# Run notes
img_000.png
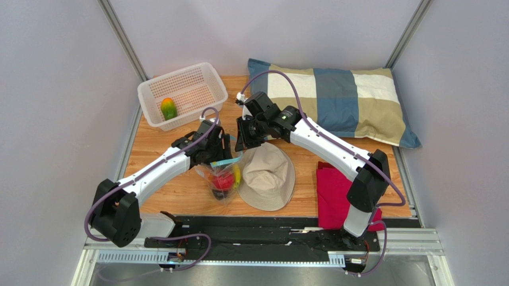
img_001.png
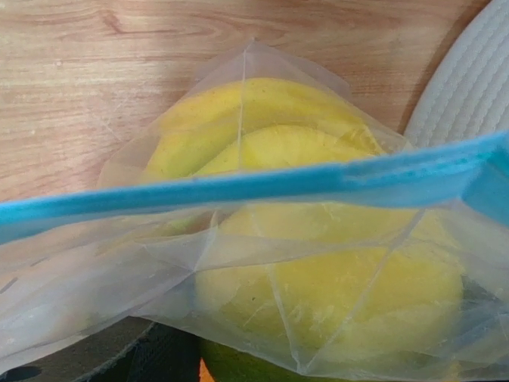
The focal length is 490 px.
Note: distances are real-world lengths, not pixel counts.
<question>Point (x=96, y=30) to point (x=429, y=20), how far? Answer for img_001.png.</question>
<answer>13.6 cm</answer>
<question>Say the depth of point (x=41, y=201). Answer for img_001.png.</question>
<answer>21.2 cm</answer>
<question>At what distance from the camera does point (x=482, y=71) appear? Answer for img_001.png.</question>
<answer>19.7 cm</answer>
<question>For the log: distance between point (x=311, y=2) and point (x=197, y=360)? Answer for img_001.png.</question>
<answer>15.0 cm</answer>
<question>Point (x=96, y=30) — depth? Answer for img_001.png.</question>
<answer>20.4 cm</answer>
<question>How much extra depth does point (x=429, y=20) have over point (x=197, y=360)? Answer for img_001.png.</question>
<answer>8.7 cm</answer>
